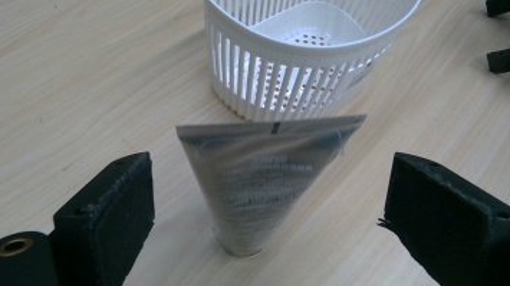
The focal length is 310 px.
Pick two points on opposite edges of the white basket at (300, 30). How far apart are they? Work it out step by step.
Physical size ~ 12.0 cm
Edges: (209, 48), (385, 48)
Size in the image = 385 - 209 = 176 px
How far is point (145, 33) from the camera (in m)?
0.311
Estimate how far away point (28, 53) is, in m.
0.288
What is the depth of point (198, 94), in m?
0.280
